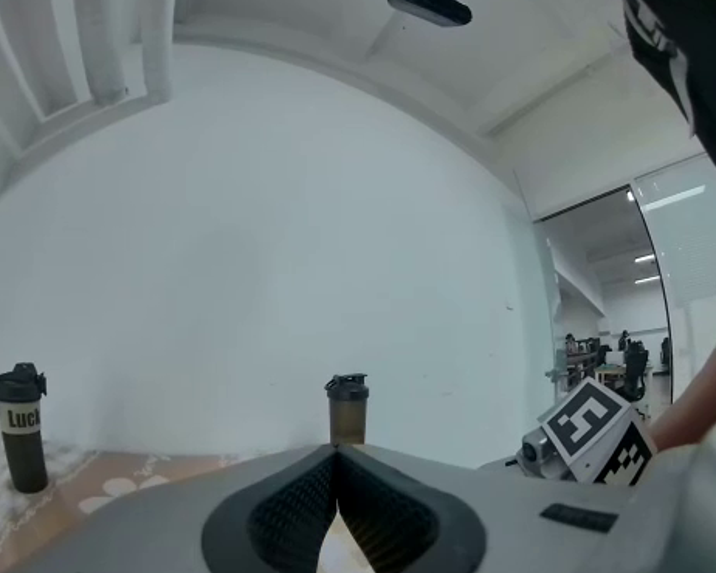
Q: Report the depth value at the spot at pixel x=228, y=403. Use a full sentence.
A: The distance from the camera to the spot at pixel x=228, y=403 is 48.9 cm.
Q: Give the depth of the spot at pixel x=540, y=325 relative to the camera. Use a full sentence.
A: Along the camera's viewing axis, the spot at pixel x=540, y=325 is 152.3 cm out.
Q: What depth does the camera see the spot at pixel x=482, y=149 at? Use a full sentence.
A: Seen from the camera, the spot at pixel x=482, y=149 lies at a depth of 228.1 cm.
Q: Distance of the spot at pixel x=475, y=394 from the lens? Use a full sentence.
A: From where the picture was taken, the spot at pixel x=475, y=394 is about 95.3 cm away.
Q: How far away does the spot at pixel x=321, y=171 sit from the point where this was shot? Use a full sentence.
A: The estimated depth of the spot at pixel x=321, y=171 from the camera is 84.0 cm.
Q: The spot at pixel x=519, y=426 or the spot at pixel x=137, y=281, farther from camera? Use a full sentence.
A: As for the spot at pixel x=519, y=426 and the spot at pixel x=137, y=281, the farther away is the spot at pixel x=519, y=426.
